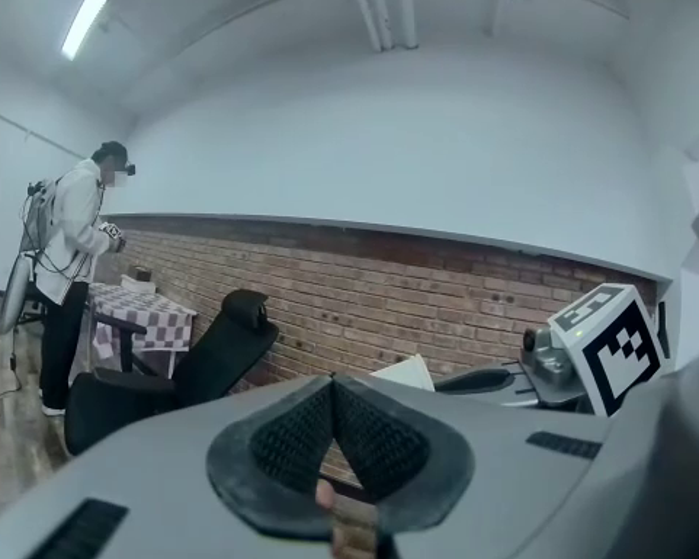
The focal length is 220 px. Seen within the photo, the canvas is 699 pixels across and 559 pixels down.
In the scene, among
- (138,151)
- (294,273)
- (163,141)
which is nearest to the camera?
(294,273)

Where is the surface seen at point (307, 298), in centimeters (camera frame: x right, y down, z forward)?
(-21.9, 10.0, 113.6)

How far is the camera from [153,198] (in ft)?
4.81

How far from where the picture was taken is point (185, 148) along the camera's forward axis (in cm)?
143.4

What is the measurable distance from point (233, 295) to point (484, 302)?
1208 millimetres

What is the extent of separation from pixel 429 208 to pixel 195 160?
1.74 meters

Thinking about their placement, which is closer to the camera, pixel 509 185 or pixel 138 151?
pixel 509 185

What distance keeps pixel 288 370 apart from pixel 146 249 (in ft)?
6.09

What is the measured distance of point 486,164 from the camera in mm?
865

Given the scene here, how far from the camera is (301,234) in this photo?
3.911 ft

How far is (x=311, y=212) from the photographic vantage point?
1.04 m

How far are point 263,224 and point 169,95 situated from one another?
268.3 cm

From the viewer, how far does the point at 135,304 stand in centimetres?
98.1

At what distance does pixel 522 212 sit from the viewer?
2.652ft

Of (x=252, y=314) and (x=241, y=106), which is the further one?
(x=241, y=106)

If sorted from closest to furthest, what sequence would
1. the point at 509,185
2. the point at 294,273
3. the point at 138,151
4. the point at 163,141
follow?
the point at 509,185, the point at 294,273, the point at 163,141, the point at 138,151

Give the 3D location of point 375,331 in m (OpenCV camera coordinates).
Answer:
(0.125, 0.248, 1.034)

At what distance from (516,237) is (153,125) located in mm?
3720

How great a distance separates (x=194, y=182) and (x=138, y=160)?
4.984ft

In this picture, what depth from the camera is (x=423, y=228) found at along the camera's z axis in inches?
35.74

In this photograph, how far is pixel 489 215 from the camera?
0.84 metres

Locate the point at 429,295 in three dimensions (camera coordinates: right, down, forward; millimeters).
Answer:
(369, 75, 997)

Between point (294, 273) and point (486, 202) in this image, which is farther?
point (294, 273)
